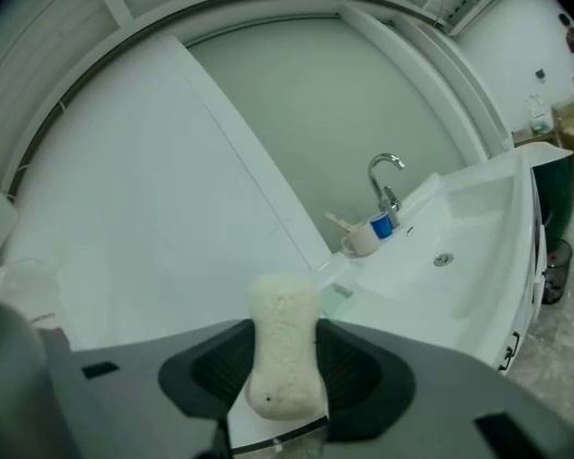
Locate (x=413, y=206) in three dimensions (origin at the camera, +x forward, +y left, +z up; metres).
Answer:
(0.611, -0.547, 0.104)

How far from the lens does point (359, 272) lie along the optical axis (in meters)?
0.468

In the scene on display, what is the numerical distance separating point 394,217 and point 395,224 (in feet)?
0.082

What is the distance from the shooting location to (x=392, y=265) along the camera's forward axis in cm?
44.4

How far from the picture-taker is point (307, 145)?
78.5cm

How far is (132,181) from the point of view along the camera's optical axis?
49.3 cm

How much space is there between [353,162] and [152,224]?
0.963 meters

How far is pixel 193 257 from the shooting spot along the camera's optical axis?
516 millimetres

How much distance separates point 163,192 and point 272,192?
0.410 metres

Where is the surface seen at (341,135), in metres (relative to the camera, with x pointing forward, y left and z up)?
(0.820, -0.299, 0.521)

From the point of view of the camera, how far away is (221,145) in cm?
55.8

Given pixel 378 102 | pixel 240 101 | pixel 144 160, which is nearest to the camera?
pixel 144 160

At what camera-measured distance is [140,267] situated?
47.9 centimetres

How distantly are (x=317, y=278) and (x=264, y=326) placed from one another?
0.460 m

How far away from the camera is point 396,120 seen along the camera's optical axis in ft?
2.973

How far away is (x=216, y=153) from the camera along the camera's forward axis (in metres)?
0.553

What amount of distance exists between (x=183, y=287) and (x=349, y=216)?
783 millimetres

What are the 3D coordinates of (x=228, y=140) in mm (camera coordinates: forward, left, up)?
(564, 219, 341)

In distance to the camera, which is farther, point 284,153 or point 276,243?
point 284,153

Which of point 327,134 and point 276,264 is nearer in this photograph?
point 276,264

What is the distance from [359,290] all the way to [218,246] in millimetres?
456

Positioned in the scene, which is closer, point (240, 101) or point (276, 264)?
point (276, 264)

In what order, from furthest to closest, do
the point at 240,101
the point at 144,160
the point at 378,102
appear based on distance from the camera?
1. the point at 378,102
2. the point at 240,101
3. the point at 144,160
